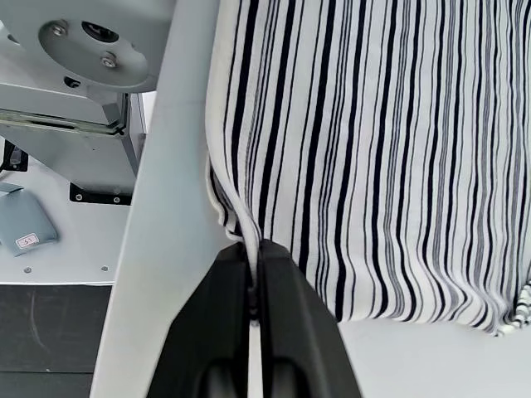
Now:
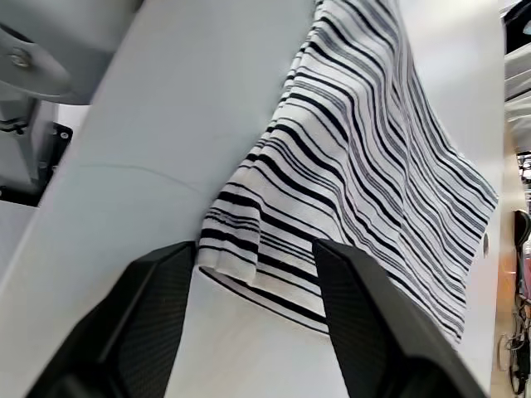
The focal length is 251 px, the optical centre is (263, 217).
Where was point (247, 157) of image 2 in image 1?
moved
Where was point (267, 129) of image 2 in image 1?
moved
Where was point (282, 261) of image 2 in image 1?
moved
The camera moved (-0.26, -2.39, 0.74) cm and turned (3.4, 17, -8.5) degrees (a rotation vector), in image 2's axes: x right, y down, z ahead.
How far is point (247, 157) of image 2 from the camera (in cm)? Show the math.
Match in image 1: it moved, so can't triangulate
Depth ≈ 11.8 cm
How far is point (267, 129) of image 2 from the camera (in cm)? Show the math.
Match in image 1: it moved, so can't triangulate
Depth ≈ 12.8 cm
